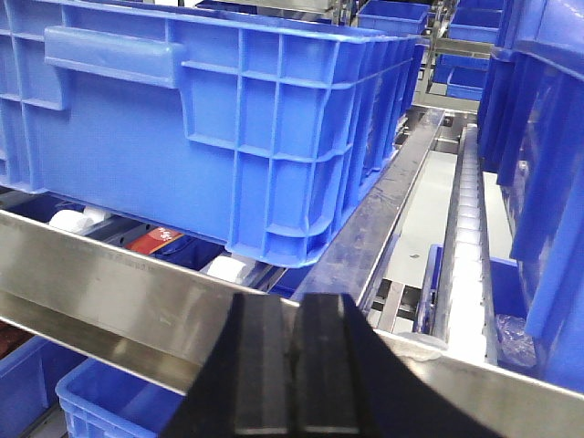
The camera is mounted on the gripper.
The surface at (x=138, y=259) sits 28 cm from the camera.
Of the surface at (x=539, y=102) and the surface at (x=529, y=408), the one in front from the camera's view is the surface at (x=529, y=408).
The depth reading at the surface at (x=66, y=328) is 32 cm.
